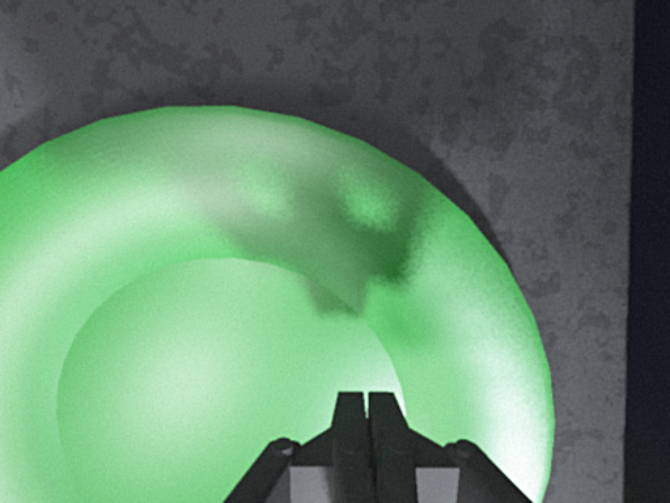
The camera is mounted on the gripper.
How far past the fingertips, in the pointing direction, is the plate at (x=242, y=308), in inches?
1.3 in

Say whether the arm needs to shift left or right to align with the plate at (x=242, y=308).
left

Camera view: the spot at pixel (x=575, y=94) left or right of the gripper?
right

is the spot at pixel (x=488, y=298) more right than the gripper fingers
yes

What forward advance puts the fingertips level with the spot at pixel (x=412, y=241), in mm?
24 mm

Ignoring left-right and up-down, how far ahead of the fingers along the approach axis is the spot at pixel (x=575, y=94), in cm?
3.9 cm

